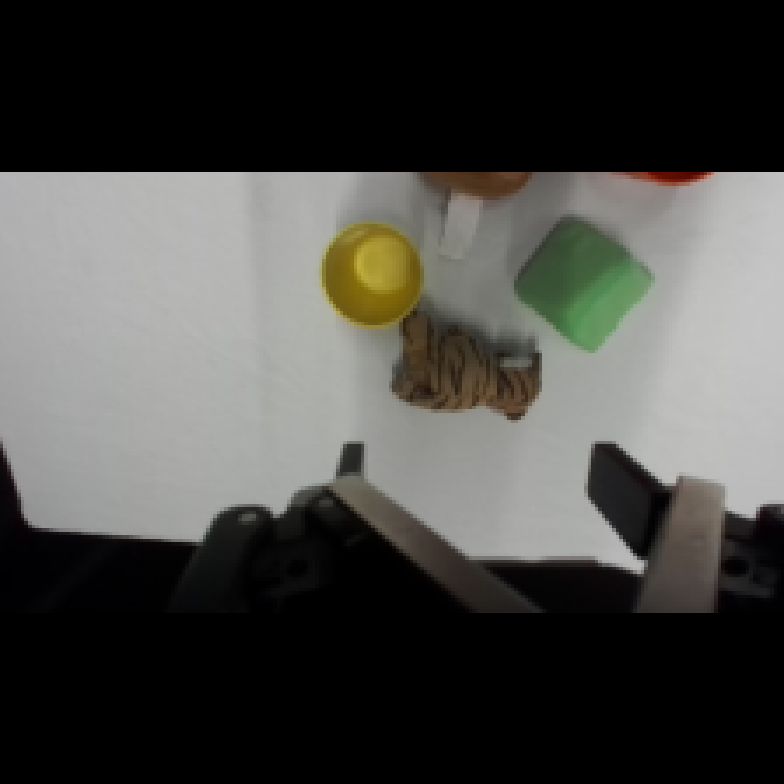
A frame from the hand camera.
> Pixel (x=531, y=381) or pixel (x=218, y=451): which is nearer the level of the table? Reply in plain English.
The one that's lower is pixel (x=218, y=451).
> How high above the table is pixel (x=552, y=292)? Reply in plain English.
Measured up from the table, pixel (x=552, y=292) is at 35 millimeters.
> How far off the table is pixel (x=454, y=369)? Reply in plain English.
Measured up from the table, pixel (x=454, y=369) is at 67 millimeters.
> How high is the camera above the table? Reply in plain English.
The lens's height over the table is 405 millimeters.
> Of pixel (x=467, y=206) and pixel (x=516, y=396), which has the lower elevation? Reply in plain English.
Of pixel (x=467, y=206) and pixel (x=516, y=396), pixel (x=467, y=206) is lower.
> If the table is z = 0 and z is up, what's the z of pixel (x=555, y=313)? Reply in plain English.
Pixel (x=555, y=313) is 41 millimeters above the table.
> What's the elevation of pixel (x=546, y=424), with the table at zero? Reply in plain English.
Relative to the table, the height of pixel (x=546, y=424) is 0 millimeters.
